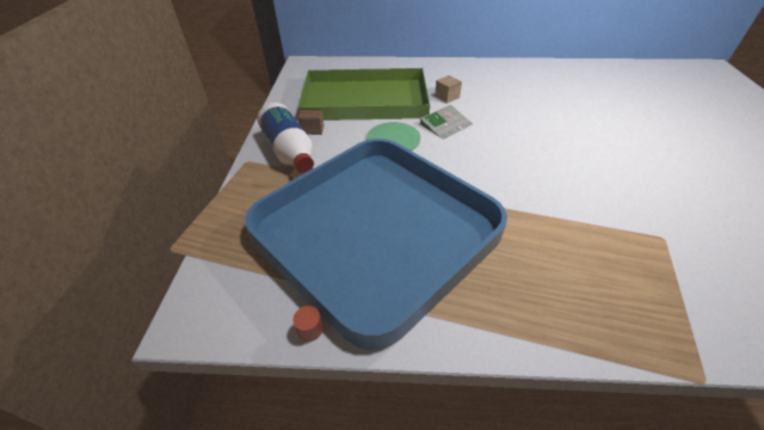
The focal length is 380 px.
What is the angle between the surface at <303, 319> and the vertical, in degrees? 90
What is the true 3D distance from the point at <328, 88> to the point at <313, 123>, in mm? 174
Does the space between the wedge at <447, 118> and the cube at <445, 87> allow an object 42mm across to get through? No.
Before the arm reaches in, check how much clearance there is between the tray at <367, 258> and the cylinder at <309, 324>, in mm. 6
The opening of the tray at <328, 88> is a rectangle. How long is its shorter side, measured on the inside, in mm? 154
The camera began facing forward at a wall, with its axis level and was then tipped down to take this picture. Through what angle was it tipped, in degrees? 46
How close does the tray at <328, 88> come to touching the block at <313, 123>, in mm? 20
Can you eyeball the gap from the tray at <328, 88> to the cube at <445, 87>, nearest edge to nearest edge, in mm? 19
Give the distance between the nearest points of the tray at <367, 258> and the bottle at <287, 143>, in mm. 15
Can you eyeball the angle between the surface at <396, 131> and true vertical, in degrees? 90
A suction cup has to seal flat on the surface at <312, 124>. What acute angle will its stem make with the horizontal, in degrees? 1
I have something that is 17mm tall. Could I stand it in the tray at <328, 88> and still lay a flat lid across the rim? Yes.
